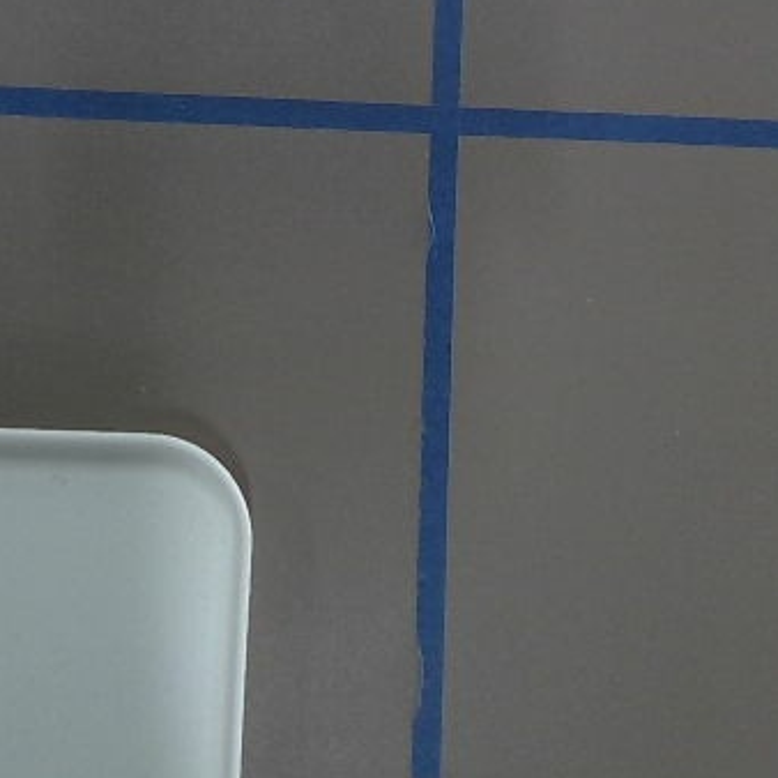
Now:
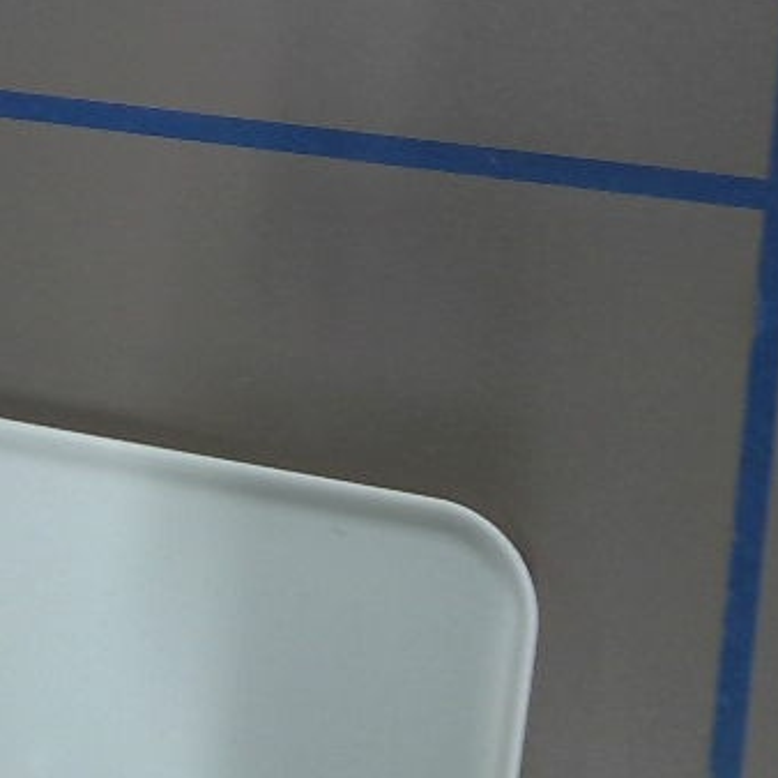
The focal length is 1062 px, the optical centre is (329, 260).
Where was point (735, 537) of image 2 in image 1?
[425, 432]
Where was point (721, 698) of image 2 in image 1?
[423, 577]
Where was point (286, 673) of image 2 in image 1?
[20, 616]
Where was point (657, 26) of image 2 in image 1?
out of view
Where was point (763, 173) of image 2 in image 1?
[427, 100]
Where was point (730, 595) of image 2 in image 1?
[425, 484]
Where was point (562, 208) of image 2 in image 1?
[250, 145]
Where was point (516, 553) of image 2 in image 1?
[230, 472]
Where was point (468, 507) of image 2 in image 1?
[183, 435]
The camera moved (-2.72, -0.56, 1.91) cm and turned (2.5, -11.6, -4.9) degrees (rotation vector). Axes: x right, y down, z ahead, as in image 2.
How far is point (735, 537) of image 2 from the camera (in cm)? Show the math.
In image 1: (425, 432)
Lens distortion: small
Corrected for the turn = (425, 432) rotated by (-2.5, 11.6, 4.9) degrees = (632, 505)
Parallax in x = 632 - 735 = -103 px
Pixels from centre = 632 - 329 = 303 px
Depth = (focal length * move right - pixels from centre * move ahead) / parallax = (1062 * (-2.72) - 303 * 1.91) / (-103) = (-2888.64 - 578.73) / (-103) = -3467.37 / (-103) = 33.7 cm
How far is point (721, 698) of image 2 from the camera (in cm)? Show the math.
In image 1: (423, 577)
Lens distortion: small
Corrected for the turn = (423, 577) rotated by (-2.5, 11.6, 4.9) degrees = (618, 658)
Parallax in x = 618 - 721 = -103 px
Pixels from centre = 618 - 329 = 289 px
Depth = (focal length * move right - pixels from centre * move ahead) / parallax = (1062 * (-2.72) - 289 * 1.91) / (-103) = (-2888.64 - 551.99) / (-103) = -3440.63 / (-103) = 33.4 cm
